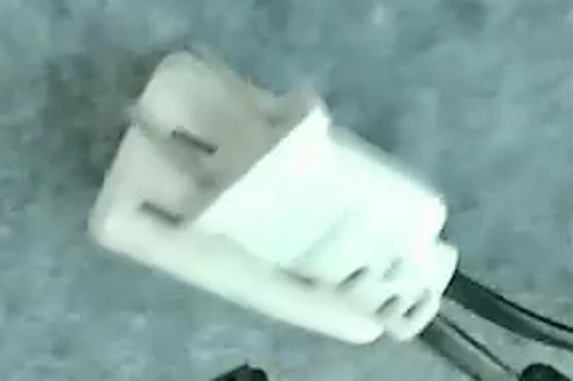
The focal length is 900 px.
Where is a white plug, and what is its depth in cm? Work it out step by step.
Location: (238, 190)
Edge pixels: (125, 139), (451, 269)
Size in the image = √((451 - 125)² + (269 - 139)²) = 351 px
Real size ≈ 5.8 cm
Depth = focal length · real size / size in the image = 900 · 5.8 / 351 = 14.9 cm
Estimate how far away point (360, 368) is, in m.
0.167
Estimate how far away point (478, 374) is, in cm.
17.1
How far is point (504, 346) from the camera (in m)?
0.170
